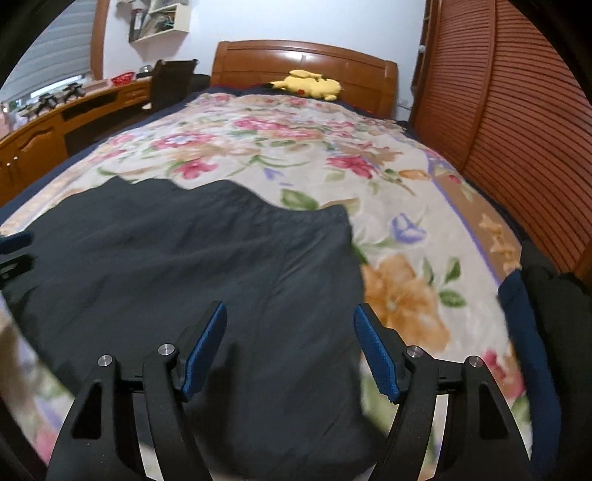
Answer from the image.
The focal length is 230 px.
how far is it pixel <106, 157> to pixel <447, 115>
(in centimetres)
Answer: approx. 147.6 cm
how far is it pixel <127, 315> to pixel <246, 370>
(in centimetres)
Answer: approx. 12.9 cm
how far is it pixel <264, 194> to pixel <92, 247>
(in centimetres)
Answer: approx. 29.5 cm
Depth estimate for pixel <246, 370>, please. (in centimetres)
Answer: approx. 14.7 cm
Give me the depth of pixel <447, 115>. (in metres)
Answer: approx. 0.819 m
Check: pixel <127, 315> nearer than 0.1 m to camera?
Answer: no
